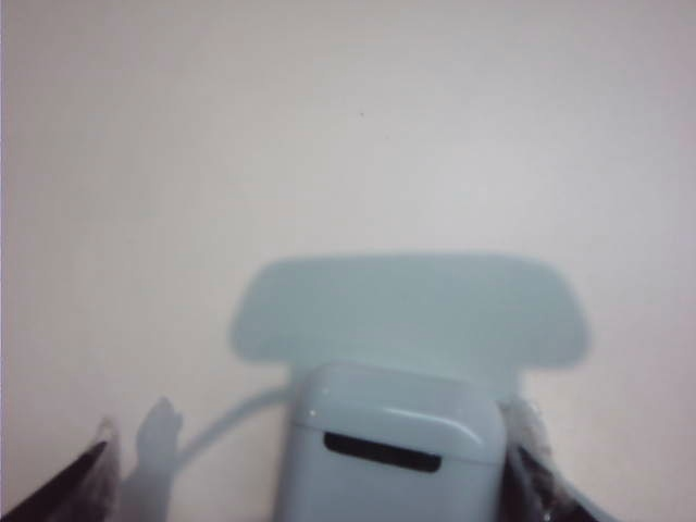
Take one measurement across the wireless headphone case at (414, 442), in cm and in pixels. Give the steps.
True size ~ 4.2 cm
Opposite edges: (287, 442), (505, 442)
Size in the image = 505 - 287 = 218 px
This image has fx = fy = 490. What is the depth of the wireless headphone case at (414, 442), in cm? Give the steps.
Depth = focal length * true size / size in the image = 490 * 4.2 / 218 = 9.4 cm
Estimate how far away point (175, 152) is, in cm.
15.0
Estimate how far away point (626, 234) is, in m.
0.112
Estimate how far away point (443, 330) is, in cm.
11.6
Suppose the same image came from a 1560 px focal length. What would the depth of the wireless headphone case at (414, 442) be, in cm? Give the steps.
Depth = focal length * true size / size in the image = 1560 * 4.2 / 218 = 30.1 cm
